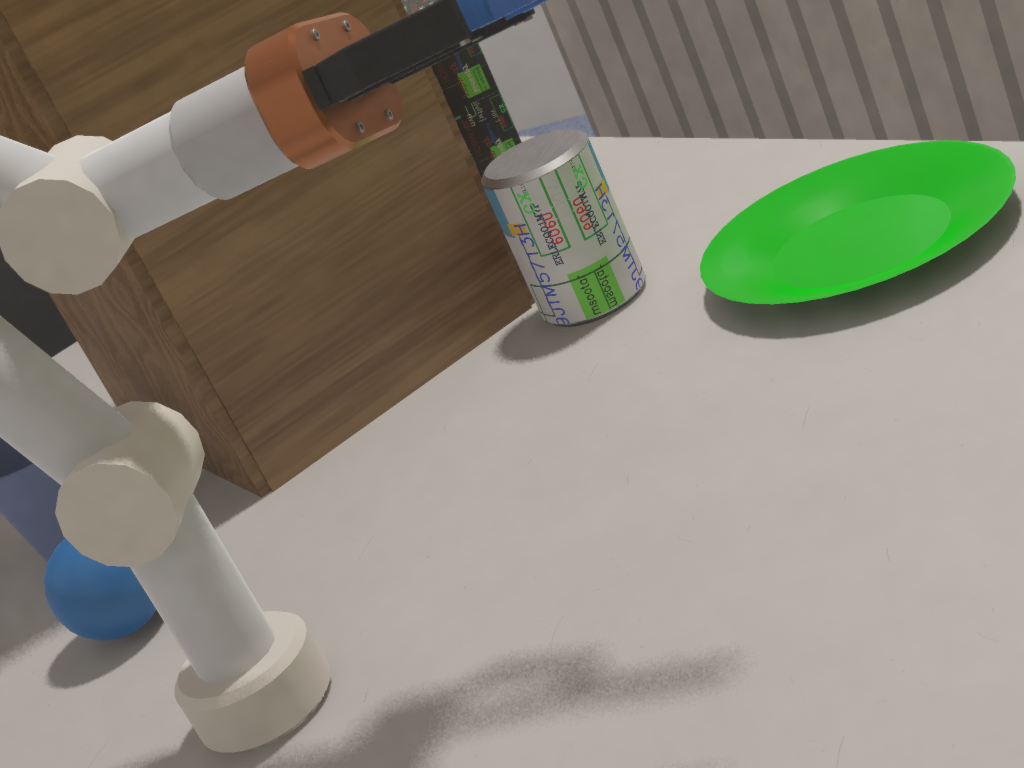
(1) From the camera, how far is point [725, 761], in centimetres?
Solution: 61.9
(2) Does point [57, 477] fall at a range of less than 35 centimetres from the camera?
Solution: no
(3) Which is at less depth: the plate at [857, 222] or point [348, 79]?
Solution: point [348, 79]
